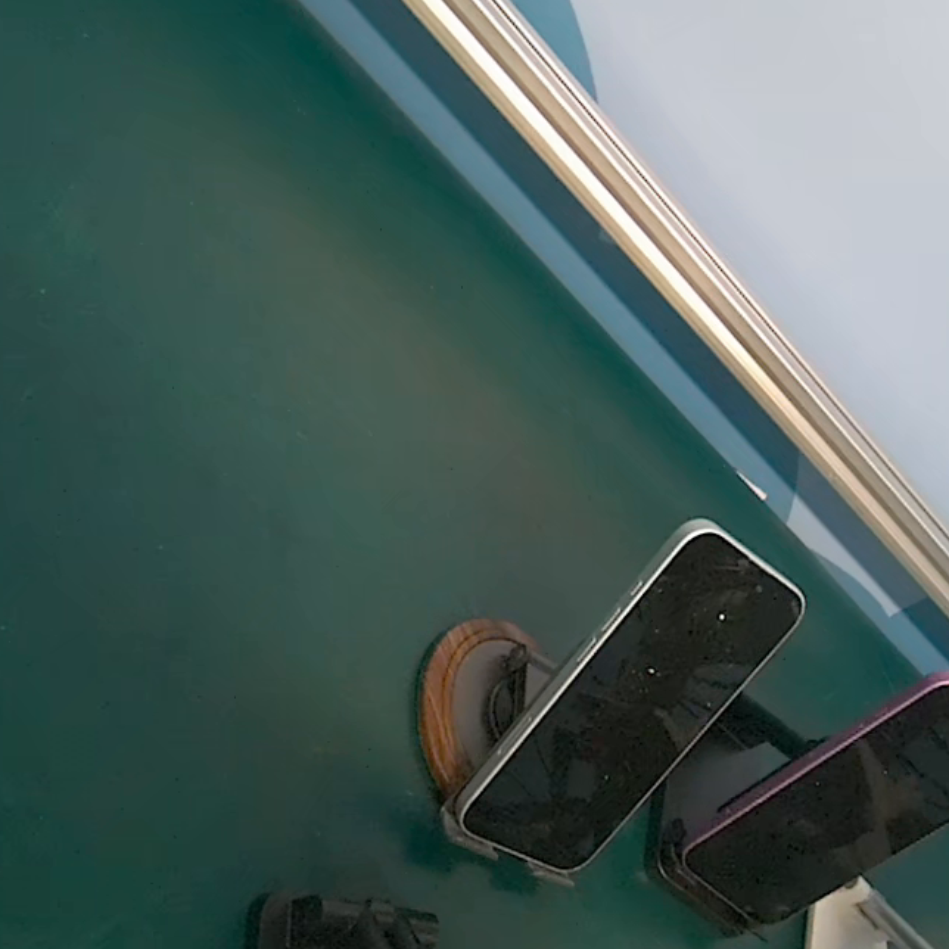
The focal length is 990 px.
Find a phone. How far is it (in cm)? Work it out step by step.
Location: (703, 618)
Edges: (501, 853), (756, 556)
Size in the image = sqrt((756 - 501)^2 + (853 - 556)^2) = 391 px
Actual size: about 14.5 cm
Distance from the camera = focal length * actual size / size in the image = 990 * 14.5 / 391 = 36.7 cm
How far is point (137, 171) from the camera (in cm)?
39.9
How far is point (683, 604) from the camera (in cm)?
35.1
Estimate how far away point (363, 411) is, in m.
0.434
